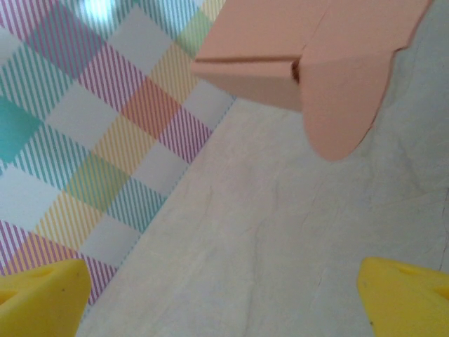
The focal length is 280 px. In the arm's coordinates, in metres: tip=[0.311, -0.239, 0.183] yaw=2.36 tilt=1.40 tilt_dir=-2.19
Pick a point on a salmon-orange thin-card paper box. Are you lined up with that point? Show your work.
Salmon-orange thin-card paper box: pixel (316, 57)
Where the gripper would land, going straight down: below the picture
Gap right in the picture ≈ 0.061 m
Gap up in the picture ≈ 0.041 m
Picture right, in the arm's axes = (cos(yaw), sin(yaw)) = (cos(2.36), sin(2.36)) = (-0.710, 0.704)
Picture up, in the arm's axes = (-sin(yaw), cos(yaw)) = (-0.704, -0.710)
Move = gap right · picture right + gap up · picture up = 0.061 · (-0.710, 0.704) + 0.041 · (-0.704, -0.710) = (-0.072, 0.014) m
Goal = tip + move = (0.311, -0.239) + (-0.072, 0.014) = (0.239, -0.225) m
Distance to move = √((-0.072)² + 0.014²) = 0.073 m
Lined up (within 0.02 m)? 0.073 ≥ 0.02, so no
